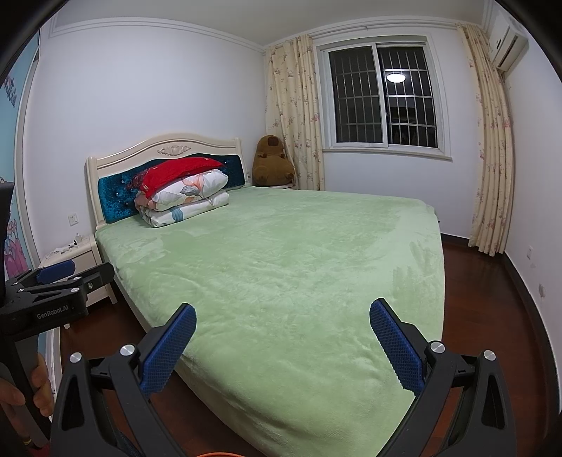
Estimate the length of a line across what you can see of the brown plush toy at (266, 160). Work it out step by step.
Physical size ≈ 43.4 cm
Opposite edges: (253, 161), (288, 159)
Size in the image = sqrt((288 - 253)^2 + (161 - 159)^2) = 35 px
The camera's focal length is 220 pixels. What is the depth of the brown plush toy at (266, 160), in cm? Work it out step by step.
Depth = focal length * physical size / size in the image = 220 * 43.4 / 35 = 272.8 cm
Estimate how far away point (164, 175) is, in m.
1.237
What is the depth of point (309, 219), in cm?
109.6
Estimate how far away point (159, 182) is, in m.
1.197
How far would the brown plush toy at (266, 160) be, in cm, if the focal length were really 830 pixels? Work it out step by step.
Depth = focal length * physical size / size in the image = 830 * 43.4 / 35 = 1029.2 cm
